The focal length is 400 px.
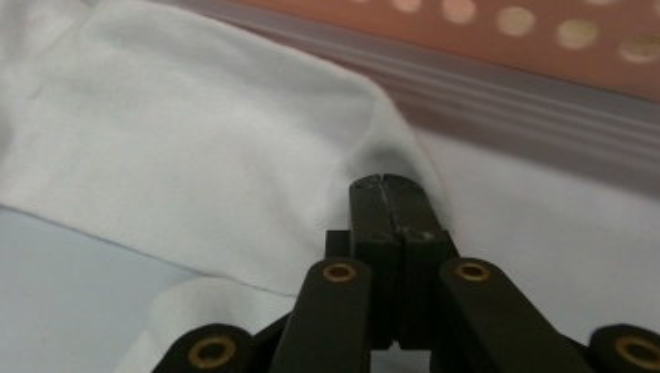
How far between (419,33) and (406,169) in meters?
0.05

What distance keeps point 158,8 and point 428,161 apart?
0.323 ft

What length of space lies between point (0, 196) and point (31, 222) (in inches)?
0.47

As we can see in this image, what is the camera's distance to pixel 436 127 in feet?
0.40

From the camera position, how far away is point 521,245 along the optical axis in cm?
10.4

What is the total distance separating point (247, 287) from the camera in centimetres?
10.0

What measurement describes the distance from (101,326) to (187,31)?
0.09m

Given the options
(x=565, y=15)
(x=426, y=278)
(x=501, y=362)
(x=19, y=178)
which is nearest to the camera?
(x=501, y=362)

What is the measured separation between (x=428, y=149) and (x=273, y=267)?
0.06 meters

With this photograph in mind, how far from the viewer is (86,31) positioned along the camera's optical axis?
14.3 cm

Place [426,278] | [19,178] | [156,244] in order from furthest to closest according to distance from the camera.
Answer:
[19,178] > [156,244] > [426,278]

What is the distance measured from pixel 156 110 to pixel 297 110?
4.8 cm

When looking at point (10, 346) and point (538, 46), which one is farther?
point (10, 346)

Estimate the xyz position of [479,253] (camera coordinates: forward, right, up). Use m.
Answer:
(0.106, 0.041, -0.018)

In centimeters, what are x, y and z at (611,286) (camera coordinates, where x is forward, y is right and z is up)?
(9.6, 7.1, -2.5)

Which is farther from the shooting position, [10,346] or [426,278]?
[10,346]

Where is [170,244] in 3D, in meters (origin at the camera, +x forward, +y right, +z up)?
(0.110, -0.043, -0.016)

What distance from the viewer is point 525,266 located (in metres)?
0.10

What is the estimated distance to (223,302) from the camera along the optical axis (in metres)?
0.10

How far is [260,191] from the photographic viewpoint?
0.352 feet

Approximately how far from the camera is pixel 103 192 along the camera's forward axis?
0.404 feet

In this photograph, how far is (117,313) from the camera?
0.12m
